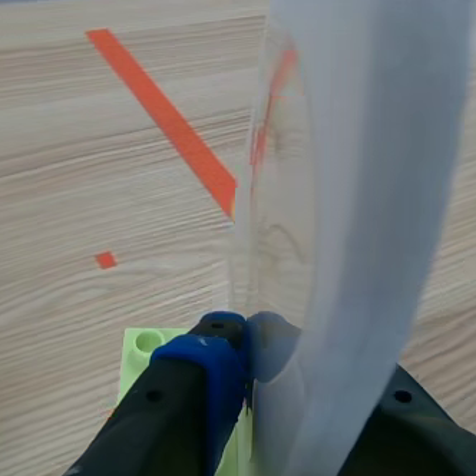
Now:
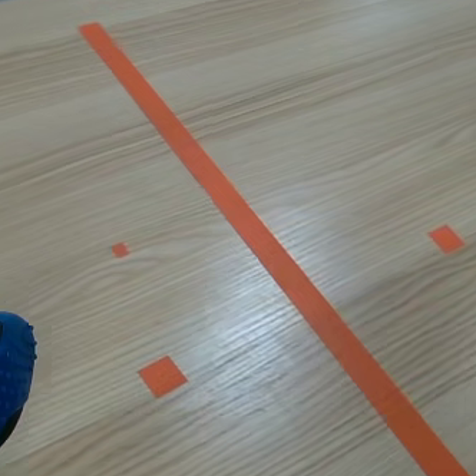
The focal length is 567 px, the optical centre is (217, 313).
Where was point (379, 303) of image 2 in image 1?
[428, 342]
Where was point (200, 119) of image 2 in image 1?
[215, 128]
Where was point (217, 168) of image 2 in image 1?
[231, 178]
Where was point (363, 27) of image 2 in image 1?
hidden
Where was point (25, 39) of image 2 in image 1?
[25, 39]
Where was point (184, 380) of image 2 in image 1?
hidden
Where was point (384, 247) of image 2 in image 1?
[432, 277]
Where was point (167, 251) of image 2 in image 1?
[164, 265]
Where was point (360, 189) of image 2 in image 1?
hidden
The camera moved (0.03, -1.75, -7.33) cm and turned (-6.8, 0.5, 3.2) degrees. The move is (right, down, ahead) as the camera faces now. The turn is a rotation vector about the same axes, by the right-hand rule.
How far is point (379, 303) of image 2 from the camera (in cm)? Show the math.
In image 1: (428, 342)
Lens distortion: small
Without the rotation = (428, 342) rotated by (6.8, -0.5, -3.2) degrees = (422, 263)
Shift in x = 422 - 379 = 43 px
Pixels from centre = 422 - 217 = 205 px
Depth = (focal length * move right - pixels from centre * move ahead) / shift = (567 * 0.03 - 205 * (-7.33)) / 43 = (17.01 - (-1502.65)) / 43 = 1519.66 / 43 = 35.3 cm
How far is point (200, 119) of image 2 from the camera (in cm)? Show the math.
In image 1: (215, 128)
Lens distortion: small
Without the rotation = (215, 128) rotated by (6.8, -0.5, -3.2) degrees = (197, 51)
Shift in y = 51 - 119 = -68 px
Pixels from centre = 51 - 313 = -262 px
Depth = (focal length * move down - pixels from centre * move ahead) / shift = (567 * (-1.75) - (-262) * (-7.33)) / (-68) = (-992.25 - 1920.46) / (-68) = -2912.71 / (-68) = 42.8 cm
